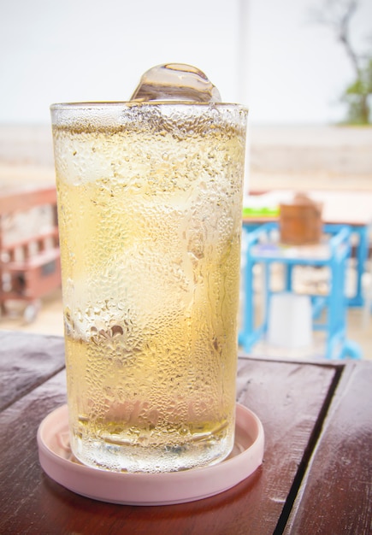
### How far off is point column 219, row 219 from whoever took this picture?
Point column 219, row 219 sits about 370mm away.

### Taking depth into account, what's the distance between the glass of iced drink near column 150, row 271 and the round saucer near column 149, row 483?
Straight line: 84mm.

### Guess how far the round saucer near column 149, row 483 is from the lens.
The round saucer near column 149, row 483 sits about 364mm away.

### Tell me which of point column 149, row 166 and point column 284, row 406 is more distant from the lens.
The more distant is point column 284, row 406.

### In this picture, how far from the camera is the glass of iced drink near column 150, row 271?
Looks like 364mm.

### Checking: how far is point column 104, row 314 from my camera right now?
368mm.

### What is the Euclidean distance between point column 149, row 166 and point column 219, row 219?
About 36mm.

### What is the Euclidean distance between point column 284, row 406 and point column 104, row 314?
Roughly 104mm in a straight line.

